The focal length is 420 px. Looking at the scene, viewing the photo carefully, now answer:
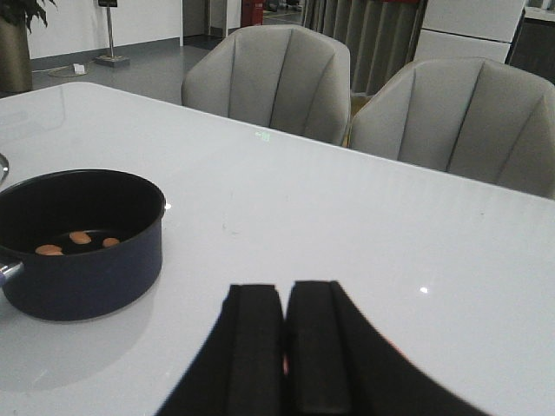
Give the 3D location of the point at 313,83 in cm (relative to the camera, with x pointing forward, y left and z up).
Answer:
(110.3, -9.5, 32.4)

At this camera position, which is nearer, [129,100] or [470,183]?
[470,183]

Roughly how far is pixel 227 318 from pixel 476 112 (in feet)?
3.418

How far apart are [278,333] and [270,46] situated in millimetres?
1161

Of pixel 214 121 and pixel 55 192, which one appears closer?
pixel 55 192

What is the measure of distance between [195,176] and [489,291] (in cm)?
45.7

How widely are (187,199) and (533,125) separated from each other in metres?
0.749

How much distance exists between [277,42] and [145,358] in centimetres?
97.4

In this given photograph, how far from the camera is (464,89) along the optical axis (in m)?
1.004

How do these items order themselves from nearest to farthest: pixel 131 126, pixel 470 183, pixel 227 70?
pixel 470 183, pixel 131 126, pixel 227 70

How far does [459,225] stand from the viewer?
0.639 meters

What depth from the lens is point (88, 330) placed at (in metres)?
0.407

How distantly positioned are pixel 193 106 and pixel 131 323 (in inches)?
33.26

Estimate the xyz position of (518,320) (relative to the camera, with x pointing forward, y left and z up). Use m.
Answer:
(0.475, -0.267, -0.124)

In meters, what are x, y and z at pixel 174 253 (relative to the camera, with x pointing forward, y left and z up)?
(0.520, 0.126, -0.055)

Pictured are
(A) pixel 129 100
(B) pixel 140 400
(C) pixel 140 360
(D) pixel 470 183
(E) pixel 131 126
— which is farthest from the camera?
(A) pixel 129 100

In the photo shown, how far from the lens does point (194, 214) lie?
600mm

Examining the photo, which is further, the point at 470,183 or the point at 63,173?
the point at 470,183

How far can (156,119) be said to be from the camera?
2.984 ft

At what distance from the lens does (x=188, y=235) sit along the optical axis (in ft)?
1.813

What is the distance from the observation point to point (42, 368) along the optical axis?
36.8cm

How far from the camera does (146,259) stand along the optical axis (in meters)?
0.431

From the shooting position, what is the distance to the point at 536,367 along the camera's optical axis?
418mm
